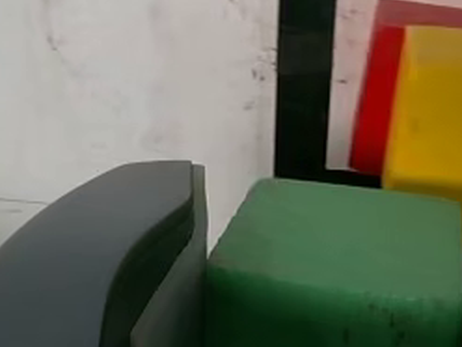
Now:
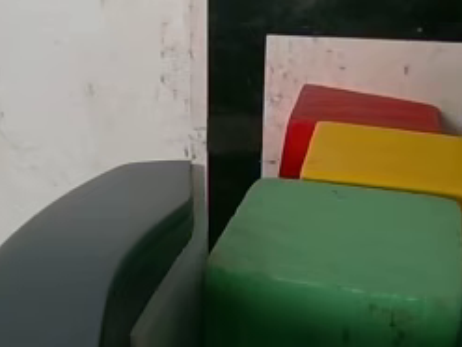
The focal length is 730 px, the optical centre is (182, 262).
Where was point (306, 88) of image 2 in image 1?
[381, 2]
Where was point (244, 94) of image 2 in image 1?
[316, 10]
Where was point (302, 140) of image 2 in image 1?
[390, 47]
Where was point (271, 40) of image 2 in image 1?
out of view
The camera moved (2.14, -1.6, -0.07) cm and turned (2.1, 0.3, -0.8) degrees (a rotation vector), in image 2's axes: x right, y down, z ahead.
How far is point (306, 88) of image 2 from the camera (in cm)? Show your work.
In image 1: (381, 2)
Lens distortion: small
Corrected for the turn = (381, 2) rotated by (-2.1, -0.3, 0.8) degrees = (378, 35)
Parallax in x = 378 - 306 = 72 px
Pixels from centre = 378 - 182 = 196 px
Depth = (focal length * move right - pixels from centre * move ahead) / parallax = (730 * 2.14 - 196 * (-0.07)) / 72 = (1562.2 - (-13.72)) / 72 = 1575.92 / 72 = 21.9 cm
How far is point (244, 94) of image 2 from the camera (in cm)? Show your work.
In image 1: (316, 10)
Lens distortion: small
Corrected for the turn = (316, 10) rotated by (-2.1, -0.3, 0.8) degrees = (314, 42)
Parallax in x = 314 - 244 = 70 px
Pixels from centre = 314 - 182 = 132 px
Depth = (focal length * move right - pixels from centre * move ahead) / parallax = (730 * 2.14 - 132 * (-0.07)) / 70 = (1562.2 - (-9.24)) / 70 = 1571.44 / 70 = 22.4 cm
